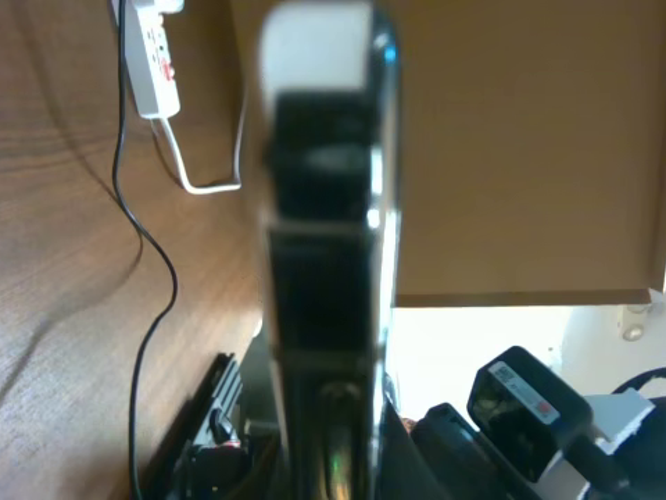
the point at (82, 479)/the point at (188, 90) closer to camera: the point at (82, 479)
camera depth of the point at (204, 100): 66.4 centimeters
closer one (the point at (459, 111), the point at (151, 63)): the point at (151, 63)
the point at (509, 450) depth (from camera): 19.9 centimeters
sensor-to-point at (122, 59) distance: 46.4 centimeters
distance between the point at (459, 111) and the point at (122, 59): 56.7 centimeters
